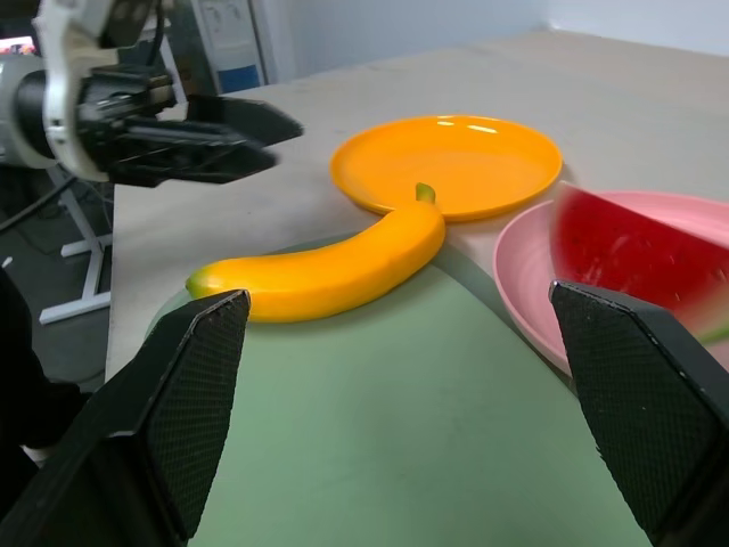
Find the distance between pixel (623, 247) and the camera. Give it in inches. Looks like 8.6 inches.
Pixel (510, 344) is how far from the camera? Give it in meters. Close to 0.234 meters.
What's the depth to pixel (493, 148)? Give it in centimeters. Its depth is about 41.8 centimeters.
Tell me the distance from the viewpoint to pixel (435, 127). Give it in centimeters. Pixel (435, 127) sits about 45.9 centimeters away.
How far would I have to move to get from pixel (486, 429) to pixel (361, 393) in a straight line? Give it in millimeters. That's roughly 61 millimeters.
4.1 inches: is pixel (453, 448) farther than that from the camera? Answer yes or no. Yes
